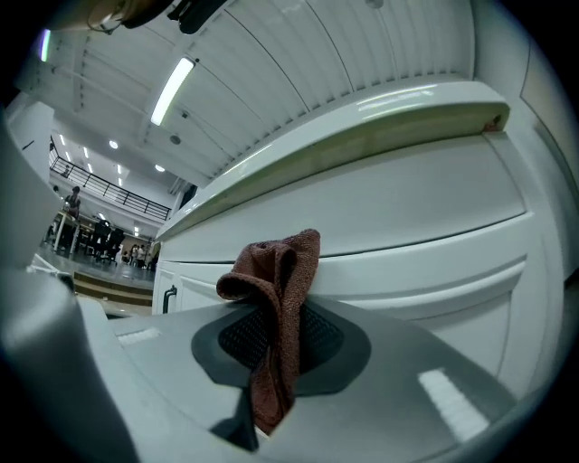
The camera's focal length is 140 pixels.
Operator: Is the gap between the camera and the cloth seen at (277,307) smaller than 0.05 m?
A) No B) Yes
Robot: A
Operator: Is the gap between the camera and the spot at pixel (389,290) smaller than 0.06 m?
A) No B) Yes
Robot: A
Operator: Is the gap between the camera and the spot at pixel (289,339) smaller than 0.05 m?
A) No B) Yes
Robot: A
Operator: Is the gap between the camera and the spot at pixel (339,174) smaller than 0.3 m?
A) Yes B) No
Robot: A
Operator: Is the gap between the camera and the spot at pixel (174,272) smaller than 0.1 m?
A) Yes B) No
Robot: B
